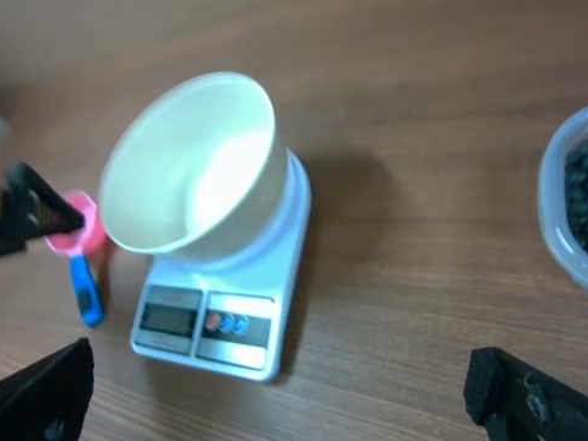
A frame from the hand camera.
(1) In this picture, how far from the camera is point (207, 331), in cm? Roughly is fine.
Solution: The camera is separated from point (207, 331) by 33cm.
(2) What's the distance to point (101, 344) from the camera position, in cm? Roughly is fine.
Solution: The estimated depth of point (101, 344) from the camera is 40cm.
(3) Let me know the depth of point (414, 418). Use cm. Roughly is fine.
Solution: From the viewpoint of this photo, point (414, 418) is 25cm away.
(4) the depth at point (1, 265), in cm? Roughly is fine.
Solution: The camera is separated from point (1, 265) by 55cm.
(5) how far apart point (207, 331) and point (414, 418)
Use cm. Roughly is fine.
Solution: The segment joining point (207, 331) and point (414, 418) has a length of 17cm.
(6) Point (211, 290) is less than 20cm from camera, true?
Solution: no
